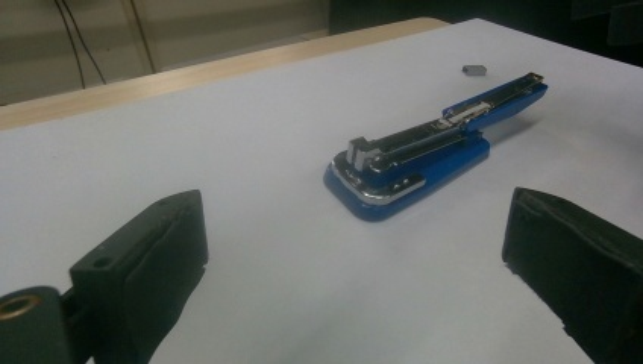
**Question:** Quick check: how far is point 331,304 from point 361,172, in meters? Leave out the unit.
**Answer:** 0.083

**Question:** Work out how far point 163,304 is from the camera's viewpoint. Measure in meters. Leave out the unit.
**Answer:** 0.070

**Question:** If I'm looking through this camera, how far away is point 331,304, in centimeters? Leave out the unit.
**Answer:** 16.7

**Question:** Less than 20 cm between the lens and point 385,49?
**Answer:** no

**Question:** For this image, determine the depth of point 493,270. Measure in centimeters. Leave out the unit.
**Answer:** 18.6

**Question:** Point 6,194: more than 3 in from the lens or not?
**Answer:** yes

